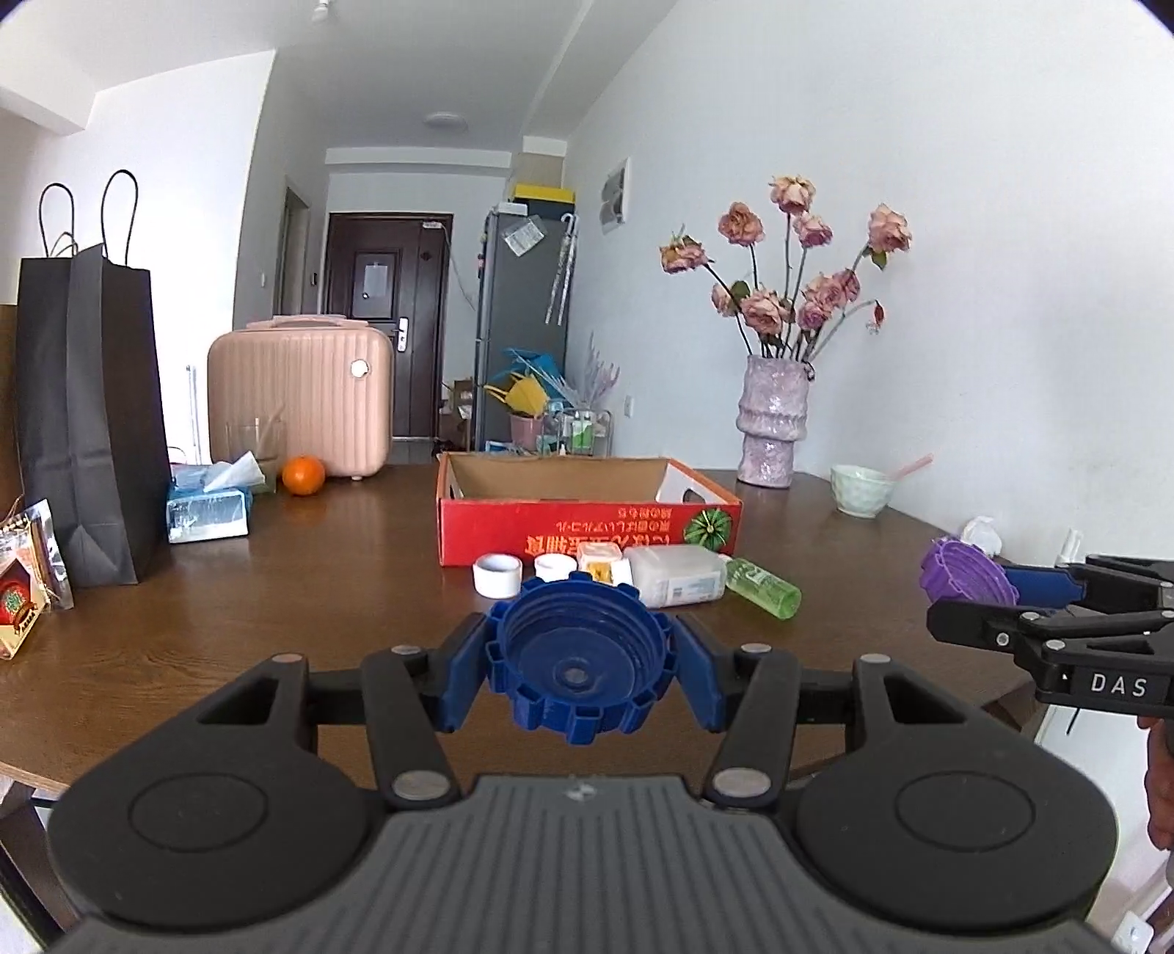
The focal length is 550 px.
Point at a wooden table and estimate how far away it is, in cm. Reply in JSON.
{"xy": [331, 588], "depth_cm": 46.1}
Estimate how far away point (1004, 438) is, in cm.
66.3
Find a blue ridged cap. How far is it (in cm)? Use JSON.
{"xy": [569, 646], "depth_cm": 14.4}
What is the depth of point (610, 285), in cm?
259.8
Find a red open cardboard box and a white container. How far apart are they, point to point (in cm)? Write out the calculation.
Red open cardboard box: pixel (588, 525), depth ≈ 55.3 cm
White container: pixel (676, 574), depth ≈ 47.9 cm
Difference in the image plane ≈ 8.7 cm
Depth difference = 55.3 − 47.9 = 7.4 cm
Total distance = √(difference in the image plane² + depth difference²) = √(8.7² + 7.4²) = 11.4 cm
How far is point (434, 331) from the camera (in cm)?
478.2
